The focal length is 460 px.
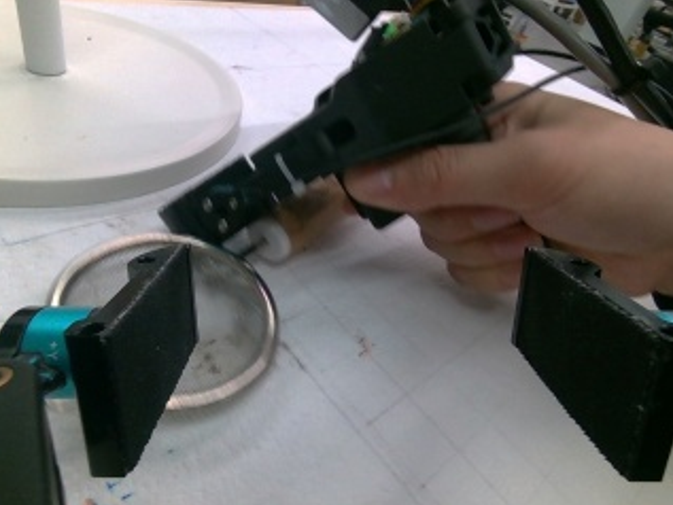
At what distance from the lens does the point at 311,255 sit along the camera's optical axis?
20.6cm

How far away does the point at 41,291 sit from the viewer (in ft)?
0.493

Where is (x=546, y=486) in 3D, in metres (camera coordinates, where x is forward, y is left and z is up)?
(0.155, -0.069, -0.077)

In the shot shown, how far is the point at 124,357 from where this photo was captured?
0.207 feet

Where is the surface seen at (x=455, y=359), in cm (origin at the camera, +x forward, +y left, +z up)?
(18.5, -4.7, -4.2)

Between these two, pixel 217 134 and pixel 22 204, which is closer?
pixel 22 204

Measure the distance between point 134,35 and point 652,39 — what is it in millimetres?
5431

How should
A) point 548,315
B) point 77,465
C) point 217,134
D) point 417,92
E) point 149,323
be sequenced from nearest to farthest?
point 149,323, point 548,315, point 77,465, point 417,92, point 217,134

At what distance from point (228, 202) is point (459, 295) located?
11.5 centimetres

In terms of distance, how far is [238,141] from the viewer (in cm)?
26.2

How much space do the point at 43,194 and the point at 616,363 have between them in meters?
0.194

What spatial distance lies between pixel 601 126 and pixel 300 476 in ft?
0.472

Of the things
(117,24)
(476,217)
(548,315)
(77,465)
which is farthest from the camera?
(117,24)

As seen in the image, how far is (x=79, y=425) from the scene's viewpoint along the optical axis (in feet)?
0.350

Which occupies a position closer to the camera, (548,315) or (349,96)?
(548,315)

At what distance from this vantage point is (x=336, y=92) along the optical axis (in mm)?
148

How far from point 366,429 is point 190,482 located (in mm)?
57

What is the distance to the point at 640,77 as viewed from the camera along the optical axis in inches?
6.84

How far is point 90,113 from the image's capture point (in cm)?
21.9

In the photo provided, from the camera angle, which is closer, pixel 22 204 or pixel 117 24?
pixel 22 204

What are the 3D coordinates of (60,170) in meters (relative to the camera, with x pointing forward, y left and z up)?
(0.181, 0.112, 0.033)

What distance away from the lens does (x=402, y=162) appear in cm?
15.6

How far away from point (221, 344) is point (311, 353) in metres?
0.032
